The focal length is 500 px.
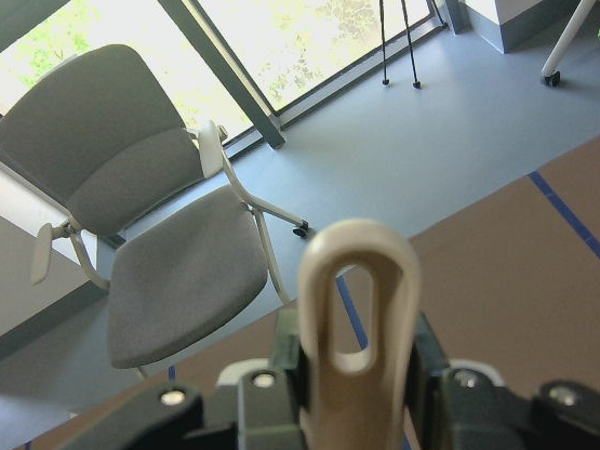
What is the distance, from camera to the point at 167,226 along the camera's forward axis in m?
1.392

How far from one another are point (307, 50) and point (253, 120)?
0.363m

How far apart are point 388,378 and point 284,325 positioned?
0.107 ft

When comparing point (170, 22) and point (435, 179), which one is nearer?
point (435, 179)

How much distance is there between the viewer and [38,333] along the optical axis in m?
2.211

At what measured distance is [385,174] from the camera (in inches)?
68.75

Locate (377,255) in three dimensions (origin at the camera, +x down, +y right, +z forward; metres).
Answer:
(0.008, 0.019, 0.123)

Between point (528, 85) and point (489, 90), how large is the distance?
12.9 cm

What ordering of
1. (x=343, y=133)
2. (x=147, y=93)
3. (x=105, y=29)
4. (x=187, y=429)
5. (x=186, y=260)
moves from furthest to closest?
(x=343, y=133)
(x=105, y=29)
(x=186, y=260)
(x=147, y=93)
(x=187, y=429)

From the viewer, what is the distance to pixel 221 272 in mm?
1165

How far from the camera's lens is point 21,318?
207.3cm

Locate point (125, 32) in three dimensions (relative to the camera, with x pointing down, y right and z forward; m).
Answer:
(-0.689, -0.624, 1.813)

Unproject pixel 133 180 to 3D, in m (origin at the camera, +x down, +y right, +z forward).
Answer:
(-0.104, -0.385, 1.167)

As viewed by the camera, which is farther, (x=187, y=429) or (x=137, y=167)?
(x=137, y=167)

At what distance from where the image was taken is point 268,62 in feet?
6.697

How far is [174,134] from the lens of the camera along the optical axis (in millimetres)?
1167

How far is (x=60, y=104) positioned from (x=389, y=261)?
43.41 inches

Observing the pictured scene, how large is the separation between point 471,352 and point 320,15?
176.5 cm

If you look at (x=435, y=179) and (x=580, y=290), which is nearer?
(x=580, y=290)

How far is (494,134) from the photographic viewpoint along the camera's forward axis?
1598 millimetres

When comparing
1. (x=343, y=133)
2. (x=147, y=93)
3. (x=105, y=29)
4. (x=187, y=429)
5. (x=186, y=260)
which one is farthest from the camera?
(x=343, y=133)

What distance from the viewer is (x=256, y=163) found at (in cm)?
220.6

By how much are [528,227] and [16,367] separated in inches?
91.38
